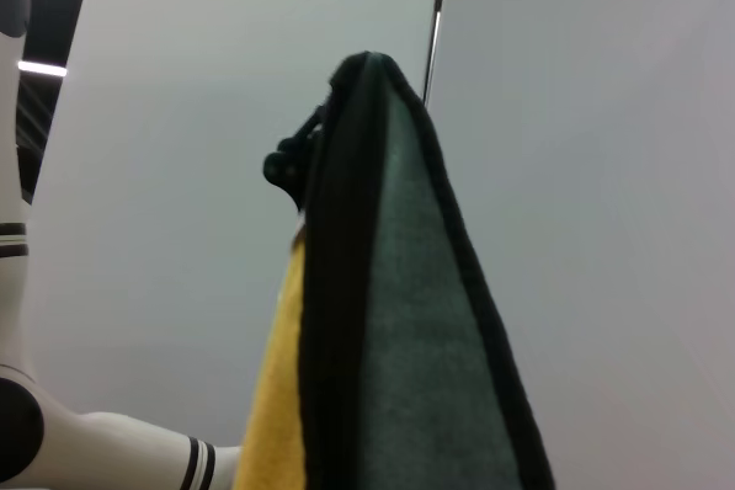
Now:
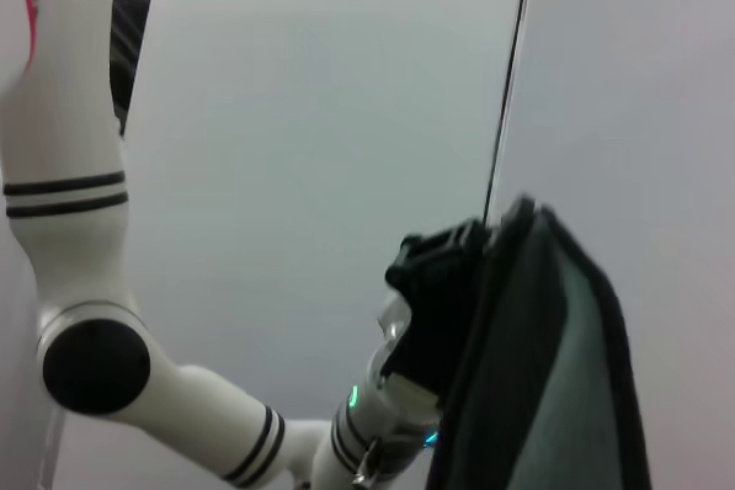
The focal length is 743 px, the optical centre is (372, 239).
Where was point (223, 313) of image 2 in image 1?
[131, 386]
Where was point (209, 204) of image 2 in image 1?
[118, 274]
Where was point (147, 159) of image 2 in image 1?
[53, 230]
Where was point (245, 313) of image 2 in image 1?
[155, 385]
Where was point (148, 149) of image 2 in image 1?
[54, 220]
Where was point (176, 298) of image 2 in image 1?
[81, 372]
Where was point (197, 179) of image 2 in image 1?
[106, 248]
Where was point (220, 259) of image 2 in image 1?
[129, 329]
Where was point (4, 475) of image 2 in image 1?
out of view
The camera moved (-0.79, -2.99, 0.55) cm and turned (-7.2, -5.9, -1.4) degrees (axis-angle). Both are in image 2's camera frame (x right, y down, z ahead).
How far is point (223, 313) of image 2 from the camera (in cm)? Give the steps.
Same point in image 1: (131, 386)
Lens distortion: small
Without the rotation = (131, 386) rotated by (7.2, 5.9, 1.4) degrees = (214, 283)
Parallax in y = 283 - 313 = -30 px
Pixels from centre = 283 - 239 = 44 px
Depth = (focal length * move down - pixels from centre * move ahead) / parallax = (743 * (-2.99) - 44 * 0.55) / (-30) = (-2221.57 - 24.2) / (-30) = -2245.77 / (-30) = 74.9 cm
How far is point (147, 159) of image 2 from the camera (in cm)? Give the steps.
Same point in image 1: (53, 230)
Lens distortion: small
Without the rotation = (53, 230) rotated by (7.2, 5.9, 1.4) degrees = (139, 131)
Parallax in y = 131 - 159 = -28 px
Pixels from centre = 131 - 239 = -108 px
Depth = (focal length * move down - pixels from centre * move ahead) / parallax = (743 * (-2.99) - (-108) * 0.55) / (-28) = (-2221.57 - (-59.4)) / (-28) = -2162.17 / (-28) = 77.2 cm
